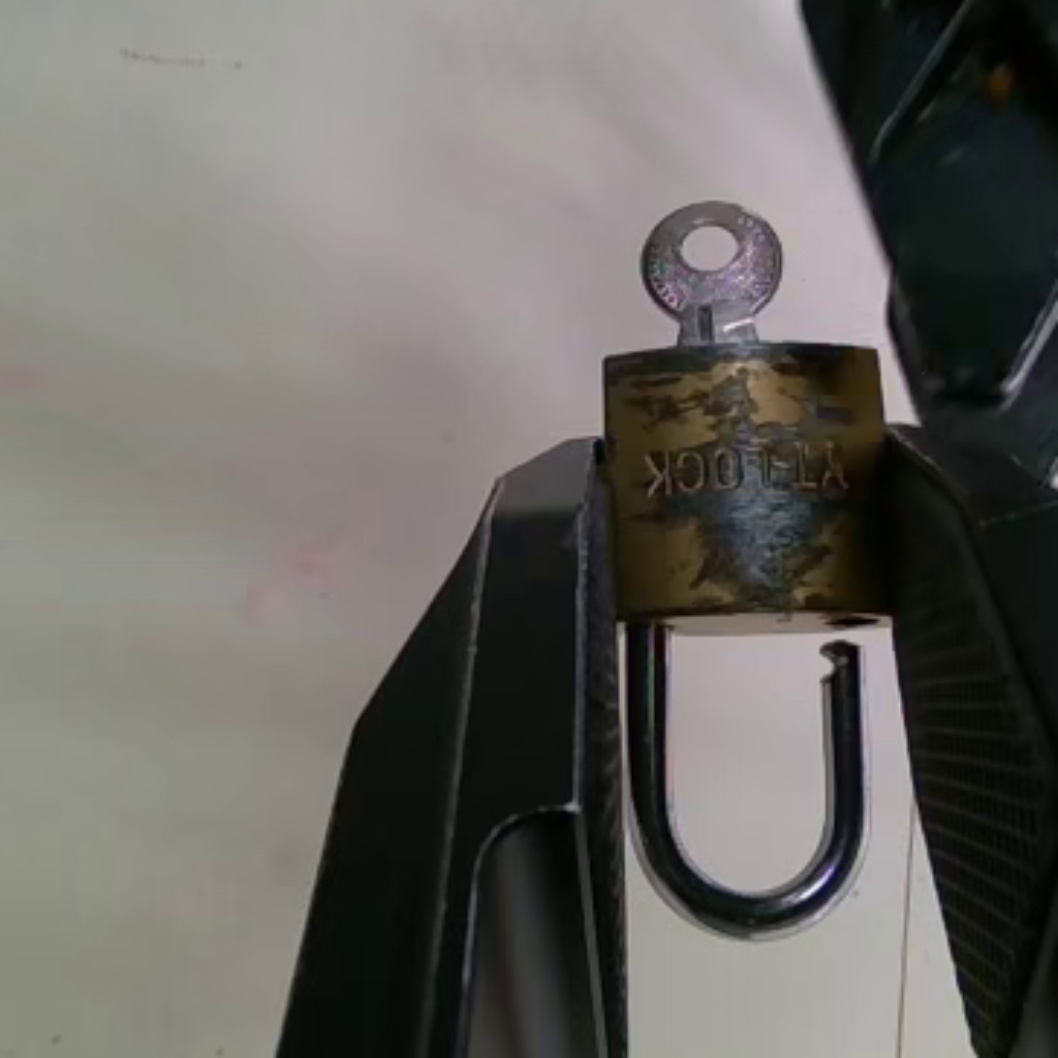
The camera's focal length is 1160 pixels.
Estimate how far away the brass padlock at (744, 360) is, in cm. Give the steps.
True span ≈ 3.5 cm
Edges: (744, 210), (744, 629)
Span in the image = 629 − 210 = 419 px
Depth = focal length × true span ÷ span in the image = 1160 × 3.5 ÷ 419 = 9.7 cm
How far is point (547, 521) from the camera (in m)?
0.084
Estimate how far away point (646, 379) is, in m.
0.097
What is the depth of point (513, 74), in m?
0.233
